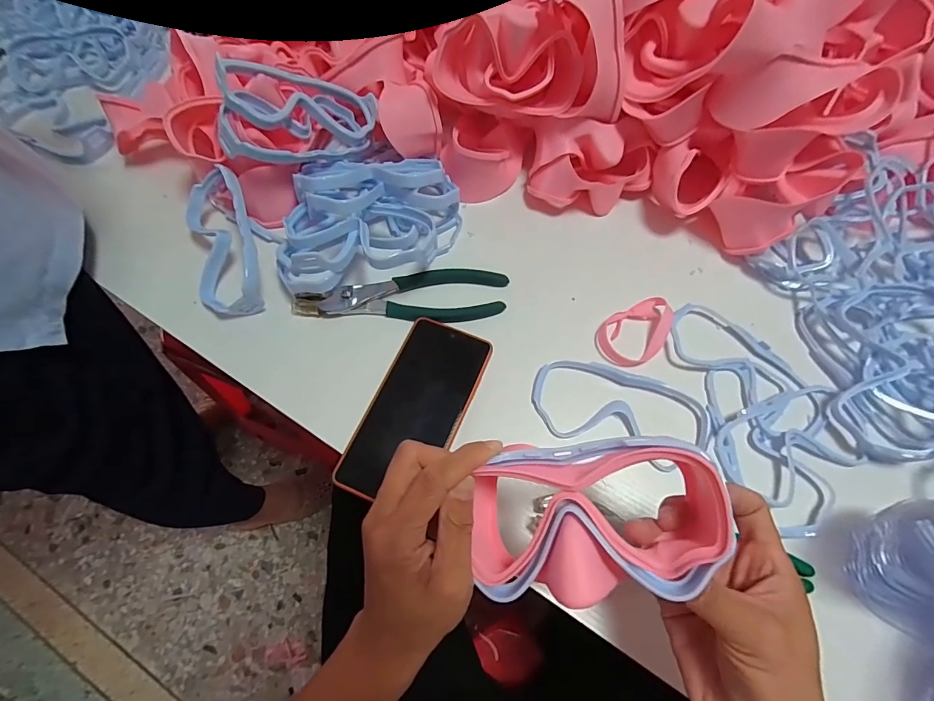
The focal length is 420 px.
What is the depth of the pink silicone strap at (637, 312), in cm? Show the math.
Opposite edges: (596, 347), (673, 312)
True size across the line of sight ≈ 7.8 cm
Size in pixels = √((673 − 596)² + (347 − 312)²) = 85 px
Distance from the camera = focal length × true size / size in pixels = 420 × 7.8 / 85 = 38.5 cm
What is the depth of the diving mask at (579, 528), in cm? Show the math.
Opposite edges: (472, 532), (732, 515)
True size across the line of sight ≈ 13.5 cm
Size in pixels = √((732 − 472)² + (532 − 515)²) = 261 px
Distance from the camera = focal length × true size / size in pixels = 420 × 13.5 / 261 = 21.7 cm
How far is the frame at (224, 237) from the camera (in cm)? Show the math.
Opposite edges: (215, 167), (241, 317)
True size across the line of sight ≈ 14.6 cm
Size in pixels = √((241 − 215)² + (317 − 167)²) = 152 px
Distance from the camera = focal length × true size / size in pixels = 420 × 14.6 / 152 = 40.3 cm
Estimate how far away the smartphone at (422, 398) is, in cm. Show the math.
Opposite edges: (460, 330), (367, 500)
True size across the line of sight ≈ 16.5 cm
Size in pixels = √((460 − 367)² + (500 − 330)²) = 194 px
Distance from the camera = focal length × true size / size in pixels = 420 × 16.5 / 194 = 35.7 cm
